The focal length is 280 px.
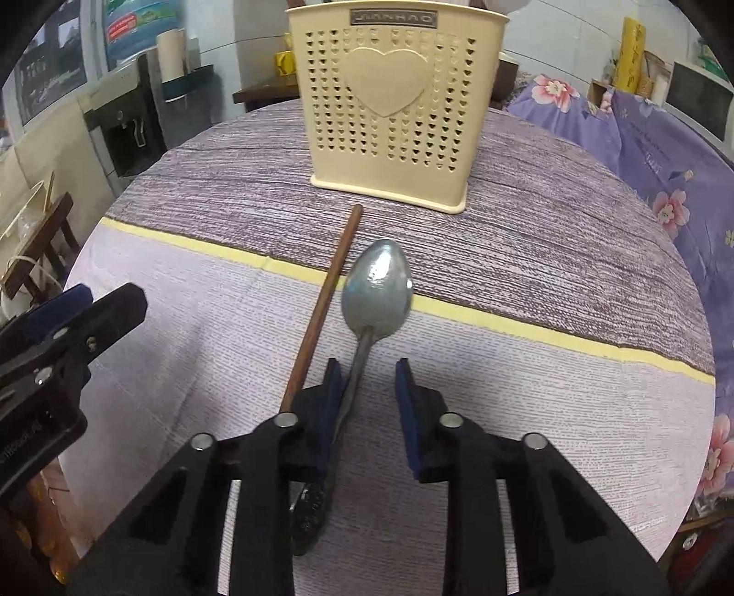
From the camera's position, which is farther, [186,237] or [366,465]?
[186,237]

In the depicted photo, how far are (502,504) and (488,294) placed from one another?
117 millimetres

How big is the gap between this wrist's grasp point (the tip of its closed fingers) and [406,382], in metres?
0.031

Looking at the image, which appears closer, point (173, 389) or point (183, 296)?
point (173, 389)

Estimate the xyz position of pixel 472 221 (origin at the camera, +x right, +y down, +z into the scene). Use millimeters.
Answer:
(80, -57, 201)

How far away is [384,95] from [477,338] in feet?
0.521

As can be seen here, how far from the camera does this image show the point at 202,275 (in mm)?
167

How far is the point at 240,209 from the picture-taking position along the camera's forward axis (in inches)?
8.33

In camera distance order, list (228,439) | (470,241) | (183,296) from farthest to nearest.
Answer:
1. (470,241)
2. (183,296)
3. (228,439)

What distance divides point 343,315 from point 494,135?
1.208 feet

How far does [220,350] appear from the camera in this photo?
0.135 m

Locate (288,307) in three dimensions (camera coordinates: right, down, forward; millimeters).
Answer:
(-44, 6, 152)

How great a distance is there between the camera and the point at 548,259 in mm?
179

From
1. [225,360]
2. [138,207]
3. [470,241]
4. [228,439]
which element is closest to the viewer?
[228,439]

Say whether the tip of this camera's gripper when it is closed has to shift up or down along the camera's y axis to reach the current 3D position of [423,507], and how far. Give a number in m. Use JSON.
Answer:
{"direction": "down", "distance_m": 0.051}

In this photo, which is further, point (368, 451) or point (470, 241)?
point (470, 241)

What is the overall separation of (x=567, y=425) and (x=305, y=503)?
12.9 cm

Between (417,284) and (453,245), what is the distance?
0.148 feet

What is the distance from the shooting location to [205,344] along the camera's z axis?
13.6 centimetres

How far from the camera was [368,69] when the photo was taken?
135 millimetres

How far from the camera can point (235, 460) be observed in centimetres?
6.4

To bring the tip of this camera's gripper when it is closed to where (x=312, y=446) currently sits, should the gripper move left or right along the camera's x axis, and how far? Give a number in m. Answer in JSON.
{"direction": "left", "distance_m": 0.017}

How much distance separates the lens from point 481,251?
0.181 m

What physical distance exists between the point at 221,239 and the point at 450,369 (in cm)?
17.9

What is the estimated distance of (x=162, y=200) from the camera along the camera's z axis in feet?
0.767

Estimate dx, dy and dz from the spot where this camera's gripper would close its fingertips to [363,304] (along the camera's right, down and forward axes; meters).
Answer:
(-0.003, -0.032, 0.008)

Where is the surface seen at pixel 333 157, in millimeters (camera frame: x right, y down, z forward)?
(-27, -110, 203)
